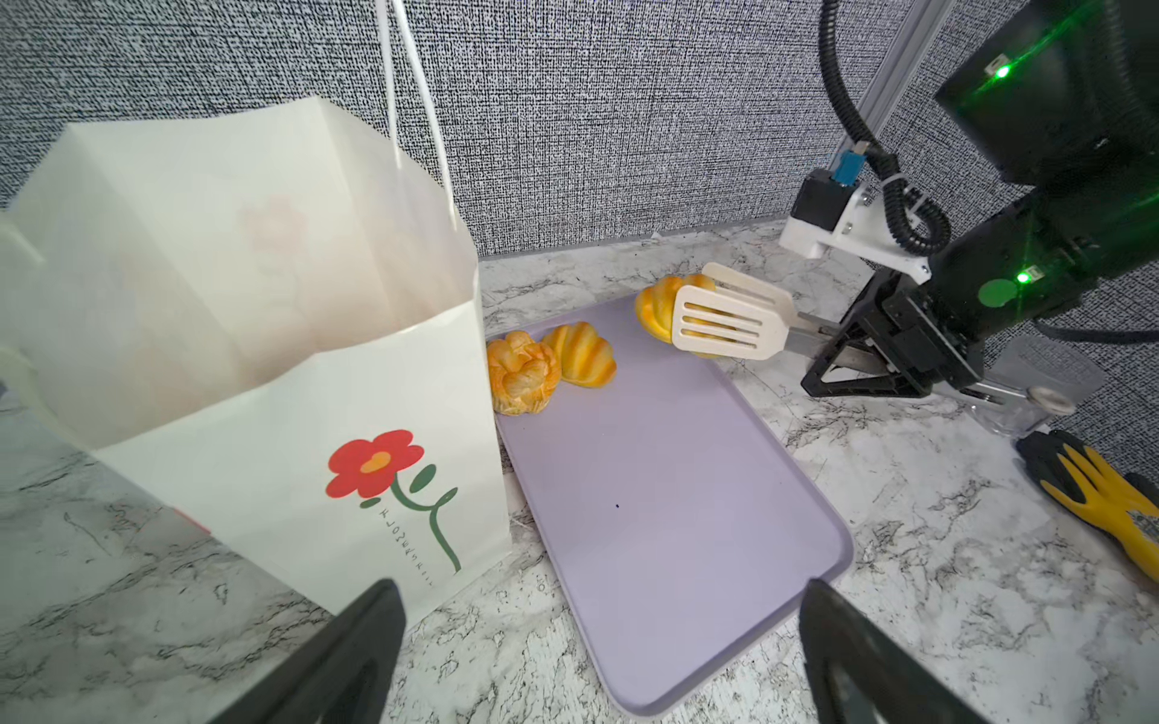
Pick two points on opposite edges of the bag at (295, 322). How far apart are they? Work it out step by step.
Real span ~ 17.6 cm
Edge pixels: (173, 507), (406, 156)
Apparent span = sqrt((406 - 173)**2 + (507 - 156)**2) = 421 px
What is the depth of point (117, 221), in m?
0.201
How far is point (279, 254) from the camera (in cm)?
27.1
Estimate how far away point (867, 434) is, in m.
0.468
